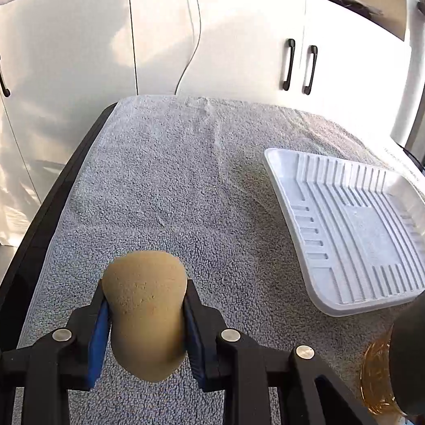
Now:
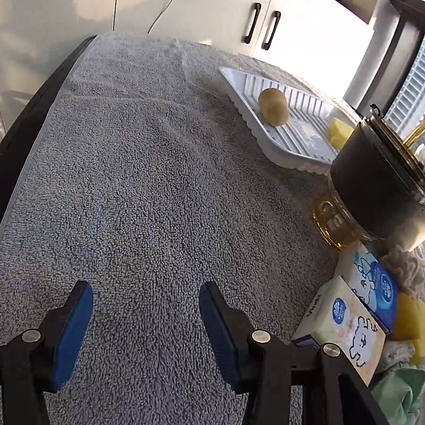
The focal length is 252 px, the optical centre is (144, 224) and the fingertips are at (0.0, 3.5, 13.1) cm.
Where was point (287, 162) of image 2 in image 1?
[337, 312]
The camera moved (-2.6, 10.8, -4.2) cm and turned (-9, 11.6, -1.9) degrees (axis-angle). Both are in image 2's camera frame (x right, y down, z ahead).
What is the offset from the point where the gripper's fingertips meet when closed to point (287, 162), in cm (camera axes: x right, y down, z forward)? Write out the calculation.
Same point in image 1: (337, 312)
Lens distortion: too large to triangulate
Depth by eye ≈ 20.7 cm
Right of the camera ≈ 13.6 cm
Down from the camera ≈ -5.9 cm
Offset = (right, down, depth) - fingertips = (13.6, -5.9, 20.7) - (0.0, 3.5, 13.1) = (13.6, -9.4, 7.6) cm
Between the fingers? no
